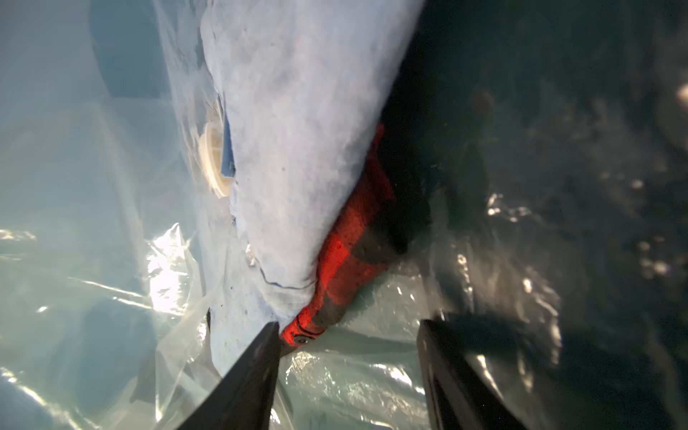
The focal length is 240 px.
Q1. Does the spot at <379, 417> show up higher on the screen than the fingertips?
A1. no

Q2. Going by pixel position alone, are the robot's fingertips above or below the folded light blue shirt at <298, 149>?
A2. below

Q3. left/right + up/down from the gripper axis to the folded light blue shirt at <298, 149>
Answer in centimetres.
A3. 1.5 cm left / 6.8 cm up

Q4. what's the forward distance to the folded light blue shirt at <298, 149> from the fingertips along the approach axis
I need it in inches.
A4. 0.5 in

